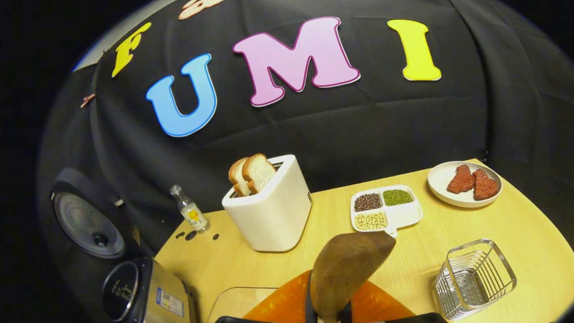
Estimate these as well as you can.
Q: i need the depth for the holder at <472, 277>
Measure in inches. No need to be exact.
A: It's 5 inches away.
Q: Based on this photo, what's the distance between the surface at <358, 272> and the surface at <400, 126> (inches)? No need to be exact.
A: Approximately 26 inches.
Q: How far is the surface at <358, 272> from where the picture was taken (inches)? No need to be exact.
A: Estimated at 3 inches.
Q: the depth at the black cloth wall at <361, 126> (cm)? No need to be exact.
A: About 61 centimetres.
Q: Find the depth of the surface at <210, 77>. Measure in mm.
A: The surface at <210, 77> sits about 631 millimetres away.
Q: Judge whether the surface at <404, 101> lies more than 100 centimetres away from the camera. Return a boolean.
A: False
